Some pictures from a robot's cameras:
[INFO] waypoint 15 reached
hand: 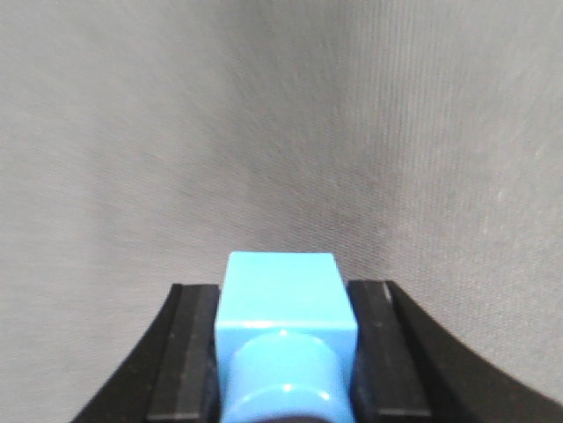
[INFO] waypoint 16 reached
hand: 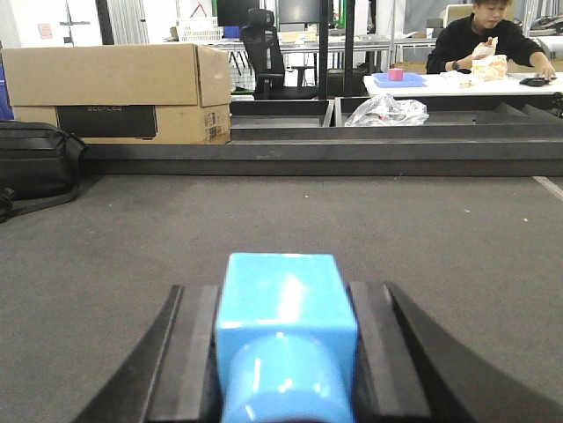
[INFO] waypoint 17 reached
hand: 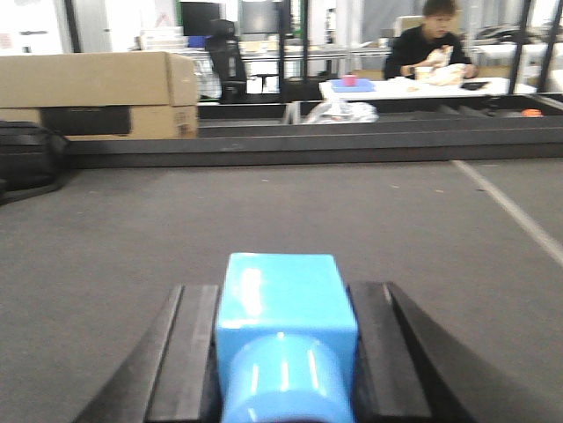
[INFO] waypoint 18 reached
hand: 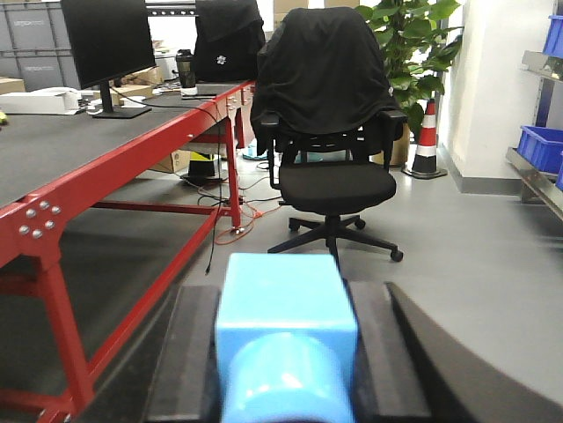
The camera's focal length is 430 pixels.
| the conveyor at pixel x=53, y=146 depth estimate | 53.9 in |
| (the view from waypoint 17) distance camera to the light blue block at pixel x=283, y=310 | 3.6 in |
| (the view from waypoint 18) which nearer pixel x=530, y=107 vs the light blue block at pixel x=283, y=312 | the light blue block at pixel x=283, y=312 |
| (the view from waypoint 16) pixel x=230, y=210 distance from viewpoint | 32.7 in |
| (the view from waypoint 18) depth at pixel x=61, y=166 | 46.3 in |
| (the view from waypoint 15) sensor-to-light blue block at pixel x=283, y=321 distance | 3.4 in |
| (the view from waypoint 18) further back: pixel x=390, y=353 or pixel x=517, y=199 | pixel x=517, y=199 |
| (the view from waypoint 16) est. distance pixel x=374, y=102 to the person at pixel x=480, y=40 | 39.7 in |
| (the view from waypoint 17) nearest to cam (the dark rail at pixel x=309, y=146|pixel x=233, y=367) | pixel x=233, y=367 |
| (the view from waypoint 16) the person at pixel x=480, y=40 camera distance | 87.1 in |
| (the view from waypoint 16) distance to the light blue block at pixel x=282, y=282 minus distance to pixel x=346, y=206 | -28.3 in |
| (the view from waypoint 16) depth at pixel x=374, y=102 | 62.6 in |
